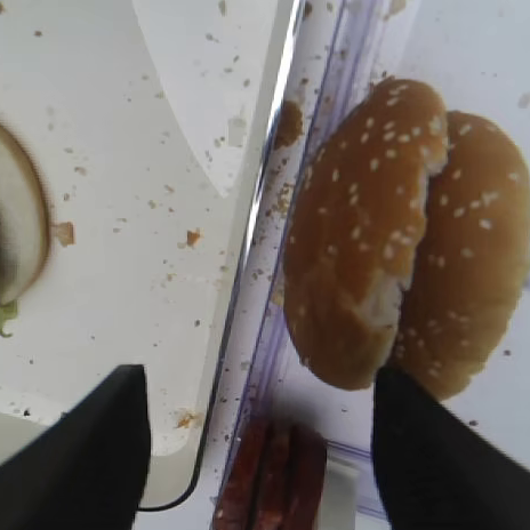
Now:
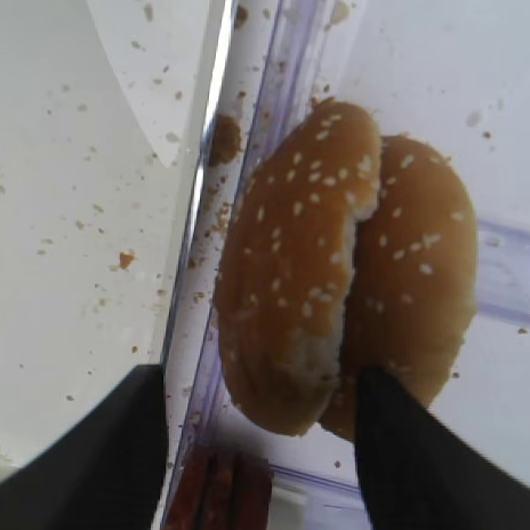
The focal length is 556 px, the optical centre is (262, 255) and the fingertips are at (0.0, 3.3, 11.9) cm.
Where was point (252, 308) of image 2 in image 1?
[330, 258]
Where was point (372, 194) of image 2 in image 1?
[443, 150]
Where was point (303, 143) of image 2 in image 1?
[373, 110]
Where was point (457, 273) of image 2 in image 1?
[514, 228]
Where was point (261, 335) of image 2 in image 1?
[339, 280]
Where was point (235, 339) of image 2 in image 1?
[306, 294]
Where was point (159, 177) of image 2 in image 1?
[226, 158]
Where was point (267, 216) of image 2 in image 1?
[342, 176]
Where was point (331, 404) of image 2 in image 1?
[393, 356]
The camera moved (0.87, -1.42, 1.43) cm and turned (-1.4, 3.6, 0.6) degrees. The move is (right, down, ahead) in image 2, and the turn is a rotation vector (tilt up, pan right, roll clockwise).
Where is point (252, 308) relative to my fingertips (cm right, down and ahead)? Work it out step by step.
Match in image 1: (330, 258)
Lens distortion: small
Without the rotation = (330, 258) rotated by (1.4, -3.6, -0.6) degrees = (295, 244)
Disparity in y = 244 - 308 = -64 px
Pixels from centre = 244 - 255 = -11 px
Depth = (focal length · move down - pixels from centre · move ahead) / disparity = (556 · (-1.42) - (-11) · 1.43) / (-64) = (-789.52 - (-15.73)) / (-64) = -773.79 / (-64) = 12.1 cm
Right of the camera = (x - centre x) · depth / focal length = (252 - 262) · 12.1 / 556 = -0.2 cm
Down from the camera = (y - centre y) · depth / focal length = (308 - 255) · 12.1 / 556 = 1.2 cm
From the fingertips = (right, down, depth) - fingertips = (-0.2, 1.2, 12.1) - (0.0, 3.3, 11.9) = (-0.2, -2.1, 0.2) cm
Would closing now pinch that exact spot? no
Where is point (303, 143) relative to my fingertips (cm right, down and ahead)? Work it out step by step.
Match in image 1: (373, 110)
Lens distortion: small
Without the rotation = (373, 110) rotated by (1.4, -3.6, -0.6) degrees = (336, 96)
Disparity in y = 96 - 143 = -47 px
Pixels from centre = 96 - 255 = -159 px
Depth = (focal length · move down - pixels from centre · move ahead) / disparity = (556 · (-1.42) - (-159) · 1.43) / (-47) = (-789.52 - (-227.37)) / (-47) = -562.15 / (-47) = 12.0 cm
Right of the camera = (x - centre x) · depth / focal length = (303 - 262) · 12.0 / 556 = 0.9 cm
Down from the camera = (y - centre y) · depth / focal length = (143 - 255) · 12.0 / 556 = -2.4 cm
From the fingertips = (right, down, depth) - fingertips = (0.9, -2.4, 12.0) - (0.0, 3.3, 11.9) = (0.9, -5.7, 0.1) cm
Would closing now pinch that exact spot? no
